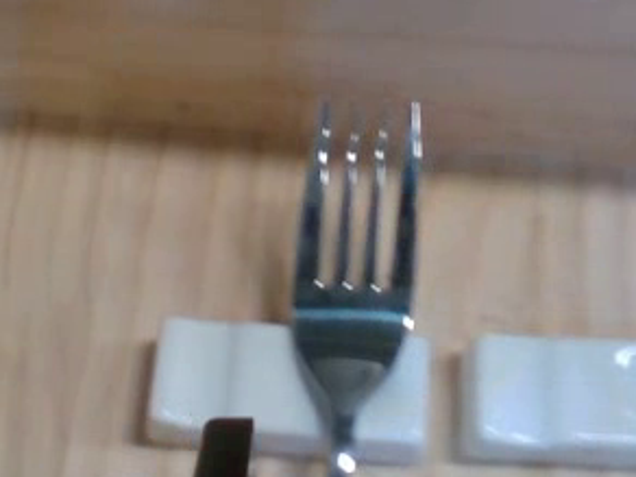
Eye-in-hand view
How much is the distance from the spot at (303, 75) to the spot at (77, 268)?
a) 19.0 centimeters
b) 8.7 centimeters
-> b
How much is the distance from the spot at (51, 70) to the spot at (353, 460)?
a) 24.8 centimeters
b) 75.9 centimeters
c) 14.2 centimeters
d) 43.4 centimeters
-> c
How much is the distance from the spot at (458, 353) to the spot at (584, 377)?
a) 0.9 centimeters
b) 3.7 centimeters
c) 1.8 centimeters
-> b
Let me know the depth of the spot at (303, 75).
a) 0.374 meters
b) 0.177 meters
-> a
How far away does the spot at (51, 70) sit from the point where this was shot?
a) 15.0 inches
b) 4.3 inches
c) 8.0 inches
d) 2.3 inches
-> a
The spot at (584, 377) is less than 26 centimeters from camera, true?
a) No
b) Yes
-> a
